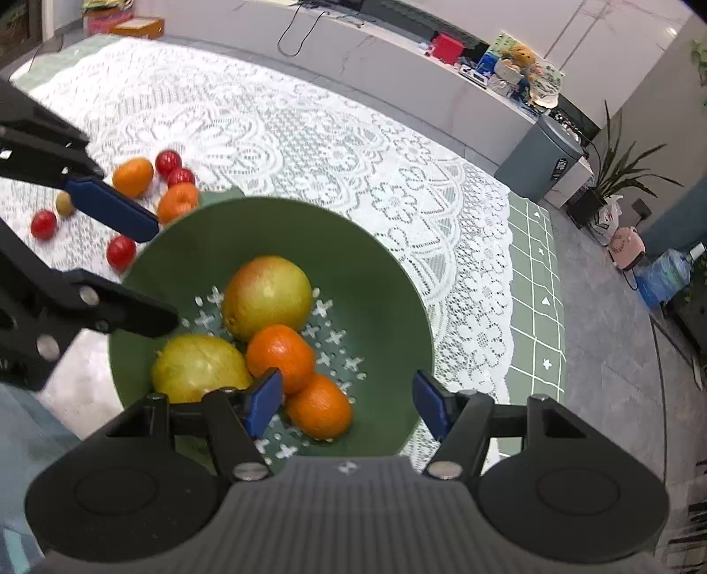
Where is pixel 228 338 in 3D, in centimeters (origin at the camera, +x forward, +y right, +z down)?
(24.7, -9.5, 3.2)

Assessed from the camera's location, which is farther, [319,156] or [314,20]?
[314,20]

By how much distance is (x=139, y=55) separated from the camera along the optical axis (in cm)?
41.9

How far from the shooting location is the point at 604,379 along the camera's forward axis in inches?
40.05

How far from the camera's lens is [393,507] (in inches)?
1.69

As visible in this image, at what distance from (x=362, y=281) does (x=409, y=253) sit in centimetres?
12.5

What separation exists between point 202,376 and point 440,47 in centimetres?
164.5

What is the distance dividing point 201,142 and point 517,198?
0.506m

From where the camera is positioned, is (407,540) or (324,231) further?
(324,231)

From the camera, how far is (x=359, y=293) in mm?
256

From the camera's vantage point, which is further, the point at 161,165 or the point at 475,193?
the point at 475,193

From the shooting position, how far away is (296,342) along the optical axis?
0.194 m

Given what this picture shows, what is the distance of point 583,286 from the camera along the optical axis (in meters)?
1.249

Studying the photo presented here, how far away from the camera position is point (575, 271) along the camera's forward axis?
127.7 cm

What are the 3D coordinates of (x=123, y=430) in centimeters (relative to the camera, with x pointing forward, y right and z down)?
(6.4, -5.6, 3.3)

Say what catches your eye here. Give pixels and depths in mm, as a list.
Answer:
- green colander (389, 283): 237 mm

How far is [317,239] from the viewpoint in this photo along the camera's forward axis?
244 millimetres

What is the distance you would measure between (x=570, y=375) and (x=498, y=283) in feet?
2.899
